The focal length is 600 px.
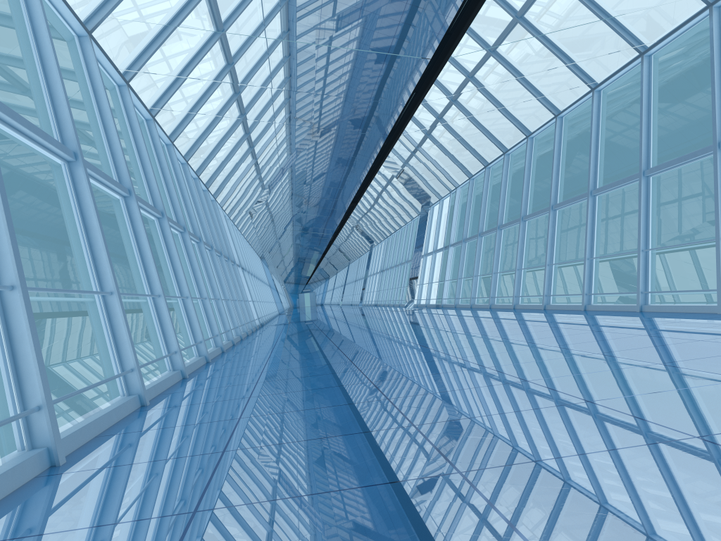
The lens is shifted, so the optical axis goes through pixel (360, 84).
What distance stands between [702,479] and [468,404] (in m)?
1.84

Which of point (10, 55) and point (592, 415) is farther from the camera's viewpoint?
point (10, 55)

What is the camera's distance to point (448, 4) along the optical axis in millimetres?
6513

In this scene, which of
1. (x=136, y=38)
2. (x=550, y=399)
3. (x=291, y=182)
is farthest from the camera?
(x=291, y=182)

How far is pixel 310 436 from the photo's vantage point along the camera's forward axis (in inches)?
127

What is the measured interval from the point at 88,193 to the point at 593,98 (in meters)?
10.8

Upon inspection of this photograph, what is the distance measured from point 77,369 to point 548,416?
22.4 metres

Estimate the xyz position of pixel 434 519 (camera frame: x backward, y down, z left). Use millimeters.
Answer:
(-1883, 1373, -232)

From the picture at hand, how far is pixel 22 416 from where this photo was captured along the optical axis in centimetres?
307

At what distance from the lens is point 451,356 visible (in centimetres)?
623

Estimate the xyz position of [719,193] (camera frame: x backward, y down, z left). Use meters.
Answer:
(-8.36, 1.52, -5.03)

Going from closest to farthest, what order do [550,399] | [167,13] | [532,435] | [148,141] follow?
[532,435] < [550,399] < [167,13] < [148,141]

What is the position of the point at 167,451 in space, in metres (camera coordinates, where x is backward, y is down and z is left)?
(-3.23, 1.99, 1.05)

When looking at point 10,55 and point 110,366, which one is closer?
point 110,366

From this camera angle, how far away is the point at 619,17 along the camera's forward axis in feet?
28.2

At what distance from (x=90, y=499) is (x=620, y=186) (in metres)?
10.8

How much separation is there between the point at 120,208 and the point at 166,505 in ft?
71.9

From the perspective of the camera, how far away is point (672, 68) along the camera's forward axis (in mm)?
43255

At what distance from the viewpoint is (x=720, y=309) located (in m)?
7.82

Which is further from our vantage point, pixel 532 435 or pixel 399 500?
pixel 532 435

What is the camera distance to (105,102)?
26.1 ft

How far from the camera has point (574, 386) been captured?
3864 millimetres

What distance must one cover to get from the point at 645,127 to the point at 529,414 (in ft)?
28.8
